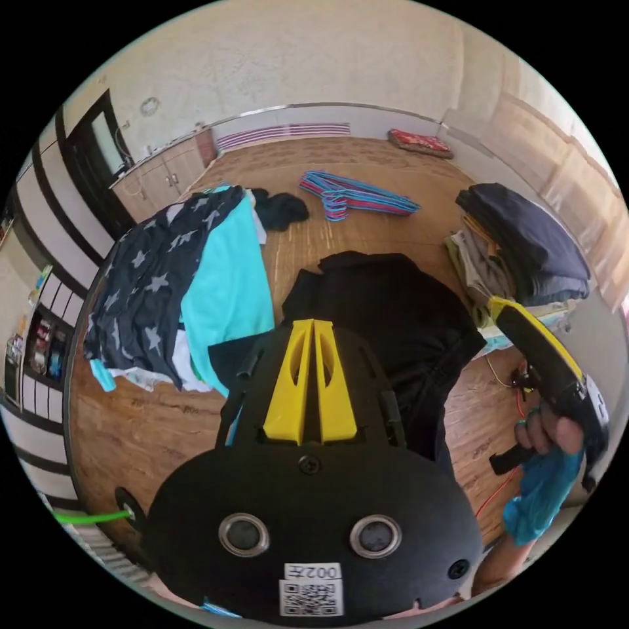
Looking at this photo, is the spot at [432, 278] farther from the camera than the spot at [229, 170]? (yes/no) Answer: No.
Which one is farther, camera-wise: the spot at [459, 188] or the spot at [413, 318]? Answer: The spot at [459, 188] is the more distant one.
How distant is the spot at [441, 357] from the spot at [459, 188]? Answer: Straight line: 55.8 inches.
